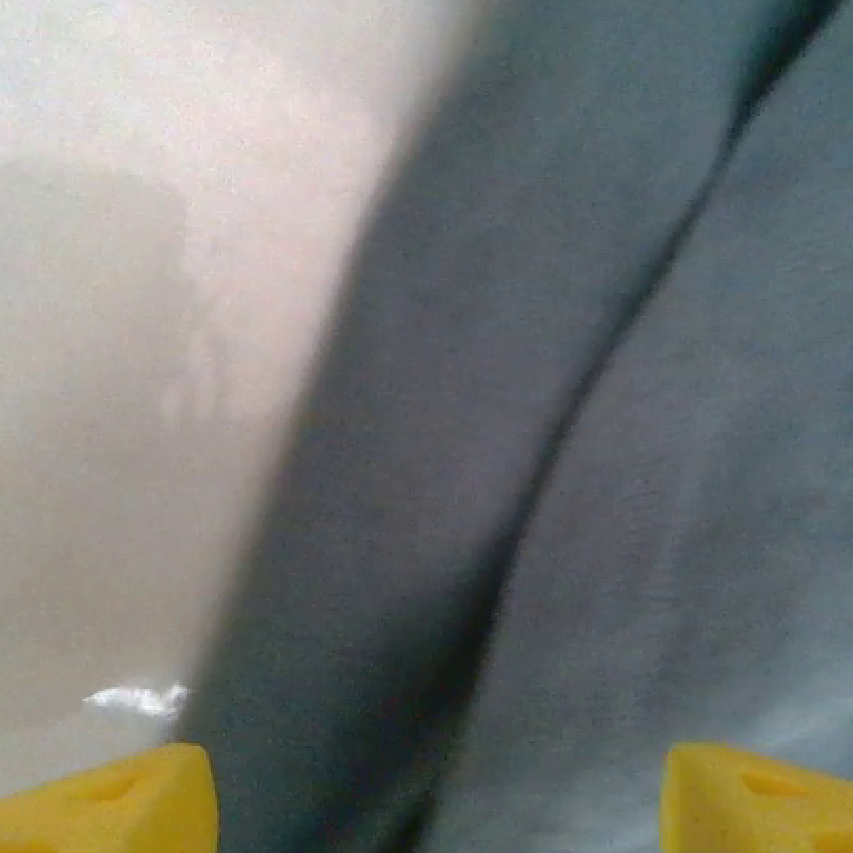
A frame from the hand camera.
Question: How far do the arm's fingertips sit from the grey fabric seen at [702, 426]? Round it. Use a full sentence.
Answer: From the end effector fingertips to the grey fabric it is 3 in.

